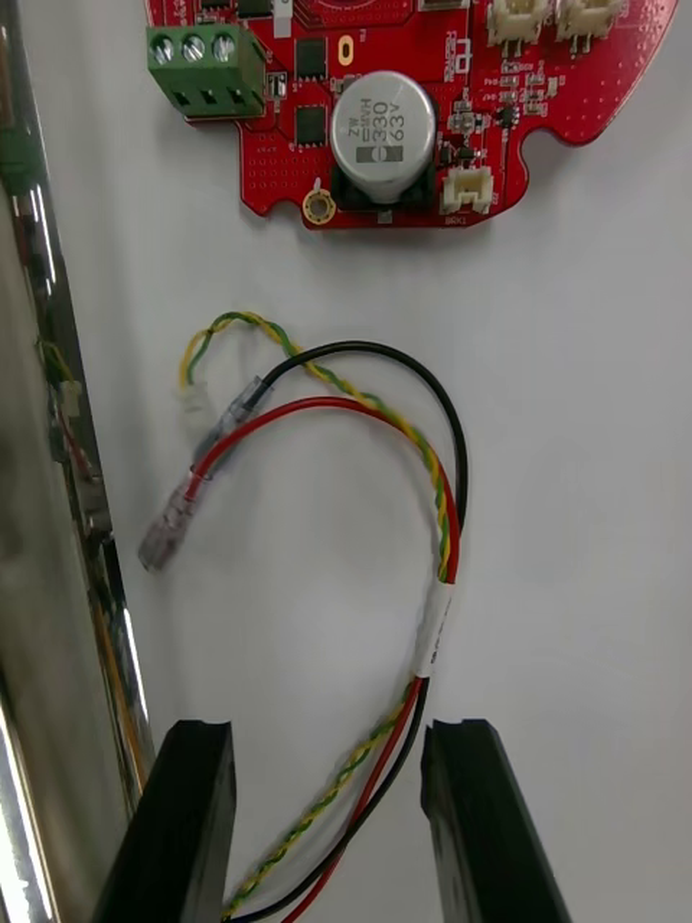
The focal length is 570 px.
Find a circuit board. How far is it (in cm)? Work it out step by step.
Pixel: (482, 81)
Endpoints: (183, 114), (614, 114)
Size in pixels = 614 - 183 = 431 px
True size ~ 7.3 cm
Depth = focal length * true size / size in pixels = 570 * 7.3 / 431 = 9.7 cm
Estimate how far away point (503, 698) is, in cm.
13.4
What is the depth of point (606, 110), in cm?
9.2
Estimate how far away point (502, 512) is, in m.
0.123
